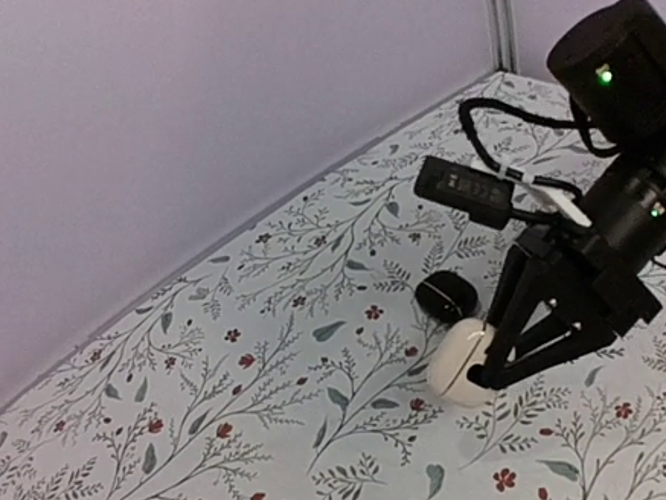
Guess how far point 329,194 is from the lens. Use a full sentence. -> In this image, the depth of point 329,194 is roughly 645 millimetres.
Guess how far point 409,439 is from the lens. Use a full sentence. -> In this image, the depth of point 409,439 is roughly 368 millimetres.
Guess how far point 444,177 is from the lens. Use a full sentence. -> In this image, the depth of point 444,177 is roughly 269 millimetres.
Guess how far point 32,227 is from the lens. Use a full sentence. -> In this image, the depth of point 32,227 is roughly 502 millimetres.
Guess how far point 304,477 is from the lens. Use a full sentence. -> In this image, the depth of point 304,477 is roughly 368 millimetres.
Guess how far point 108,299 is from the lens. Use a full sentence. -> In this image, the depth of point 108,299 is roughly 584 millimetres.
